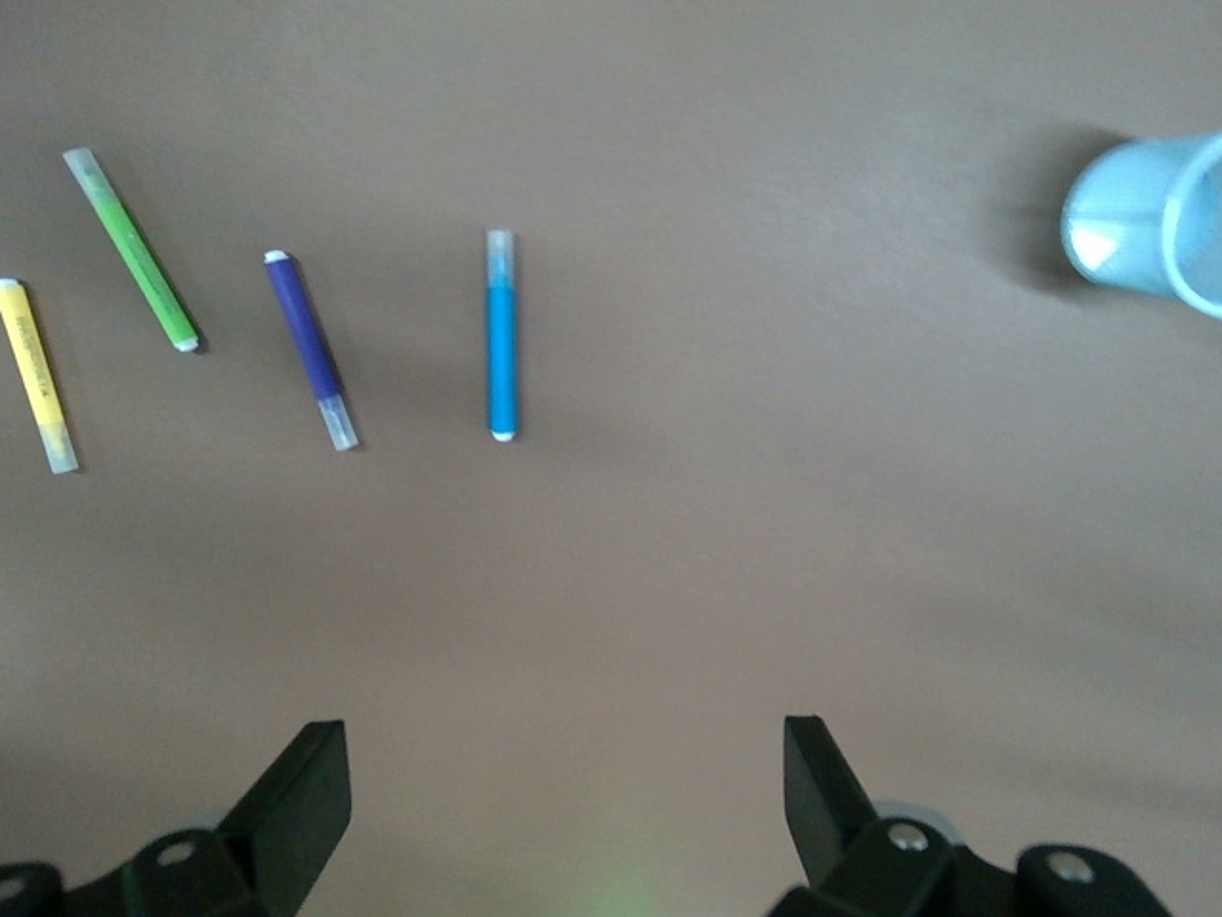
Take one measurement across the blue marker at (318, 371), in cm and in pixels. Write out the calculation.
Physical size ≈ 13.2 cm
Endpoints: (275, 251), (347, 448)
Apparent size = √((347 - 275)² + (448 - 251)²) = 210 px
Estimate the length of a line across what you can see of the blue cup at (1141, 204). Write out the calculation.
Physical size ≈ 7.6 cm
Endpoints: (1141, 140), (1141, 291)
Apparent size = 291 - 140 = 151 px
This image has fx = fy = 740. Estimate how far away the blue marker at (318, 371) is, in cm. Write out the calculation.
Distance from the camera = focal length · physical size / apparent size = 740 · 13.2 / 210 = 46.5 cm
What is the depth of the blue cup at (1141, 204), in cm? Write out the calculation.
Distance from the camera = focal length · physical size / apparent size = 740 · 7.6 / 151 = 37.2 cm
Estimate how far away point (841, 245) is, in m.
0.441
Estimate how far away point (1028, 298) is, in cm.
44.3
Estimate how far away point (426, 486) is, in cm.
50.9
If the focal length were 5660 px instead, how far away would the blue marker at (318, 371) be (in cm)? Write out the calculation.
Distance from the camera = focal length · physical size / apparent size = 5660 · 13.2 / 210 = 355.8 cm
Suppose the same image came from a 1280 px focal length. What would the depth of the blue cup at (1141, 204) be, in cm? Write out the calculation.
Distance from the camera = focal length · physical size / apparent size = 1280 · 7.6 / 151 = 64.4 cm
